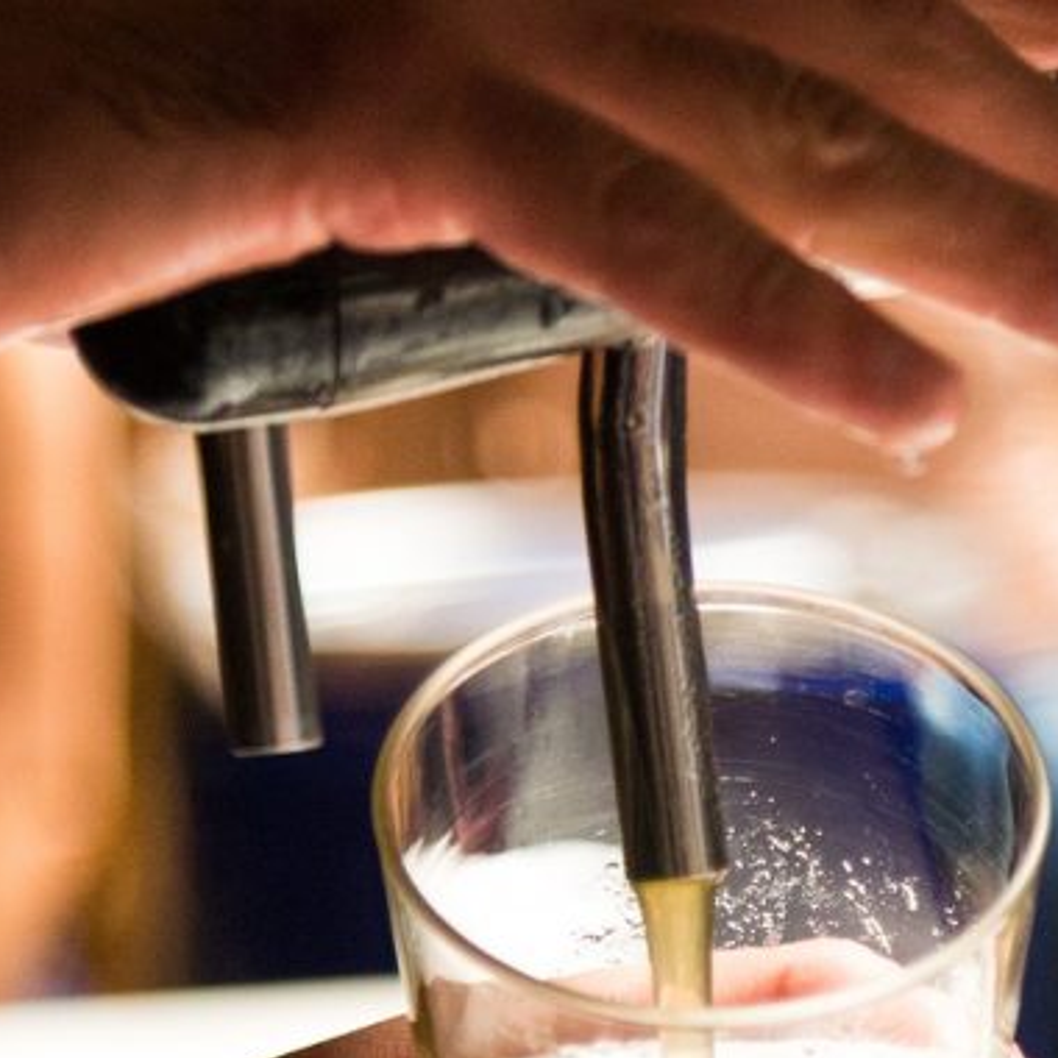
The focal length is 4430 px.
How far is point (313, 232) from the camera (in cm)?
46.1
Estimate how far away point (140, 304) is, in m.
0.475
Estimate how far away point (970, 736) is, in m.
0.544
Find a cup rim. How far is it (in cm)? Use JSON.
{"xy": [716, 1009], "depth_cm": 50.0}
